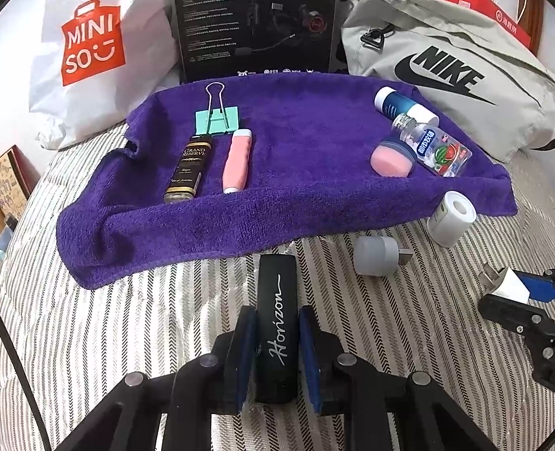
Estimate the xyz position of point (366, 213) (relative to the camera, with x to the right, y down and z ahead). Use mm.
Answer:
(54, -8, 143)

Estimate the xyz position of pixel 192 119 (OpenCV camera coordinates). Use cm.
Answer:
(-9.1, -11.8, 24.0)

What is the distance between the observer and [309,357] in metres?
0.081

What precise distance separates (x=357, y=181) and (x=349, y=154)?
0.083 metres

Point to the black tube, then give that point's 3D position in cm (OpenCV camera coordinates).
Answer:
[278, 325], at (0.1, 4.8, 11.1)

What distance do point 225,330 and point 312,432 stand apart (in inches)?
2.73

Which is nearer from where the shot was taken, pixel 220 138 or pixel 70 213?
pixel 70 213

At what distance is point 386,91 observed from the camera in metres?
0.239

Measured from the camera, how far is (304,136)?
0.218 metres

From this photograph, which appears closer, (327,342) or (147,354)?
(327,342)

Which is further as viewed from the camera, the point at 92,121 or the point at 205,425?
the point at 92,121

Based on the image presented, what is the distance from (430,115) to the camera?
20.6cm

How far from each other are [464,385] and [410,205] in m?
0.121

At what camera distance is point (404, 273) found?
0.453ft

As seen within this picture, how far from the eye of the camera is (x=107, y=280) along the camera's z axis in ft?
0.428

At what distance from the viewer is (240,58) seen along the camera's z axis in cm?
28.3

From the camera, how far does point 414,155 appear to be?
180 millimetres

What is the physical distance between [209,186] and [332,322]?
0.411 feet
